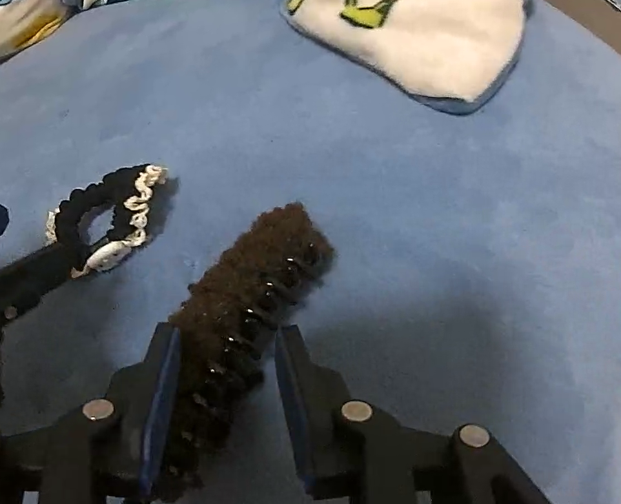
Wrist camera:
Question: Say the depth of the spot at pixel <30, 390>. Give it in cm.
Answer: 15.0 cm from the camera.

Question: Guess how far the spot at pixel <137, 357> is from the lens. Give it in cm.
Answer: About 15.6 cm from the camera.

Question: between the spot at pixel <185, 275> and the spot at pixel <187, 426> which is further from camera
Answer: The spot at pixel <185, 275> is deeper.

Question: Please compare the spot at pixel <382, 335> and the spot at pixel <514, 178> and say which is nearer to the camera.
Answer: The spot at pixel <382, 335>.

Question: How far is the spot at pixel <514, 178> from the spot at pixel <185, 275>, in cm?
Answer: They're about 16.6 cm apart.

Question: what is distance of the spot at pixel <517, 253> to the camera
Give it in cm.
Answer: Maybe 15.8 cm.

